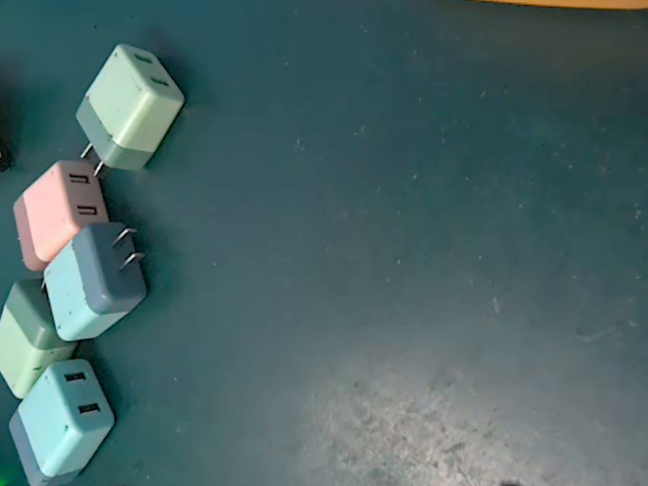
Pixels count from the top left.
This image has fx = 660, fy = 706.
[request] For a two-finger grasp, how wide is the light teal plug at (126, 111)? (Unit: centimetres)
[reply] 4.5 centimetres
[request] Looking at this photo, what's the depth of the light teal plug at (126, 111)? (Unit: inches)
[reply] 12.5 inches
